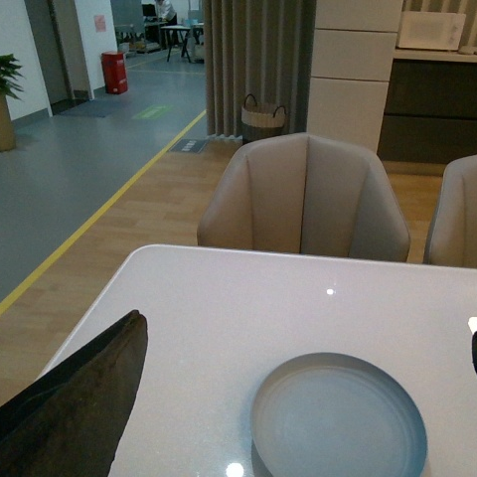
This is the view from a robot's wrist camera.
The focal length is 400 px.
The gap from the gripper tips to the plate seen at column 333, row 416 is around 41.5 centimetres.
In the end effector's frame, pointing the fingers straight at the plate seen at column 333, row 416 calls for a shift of 6.5 centimetres right and 34.2 centimetres down.
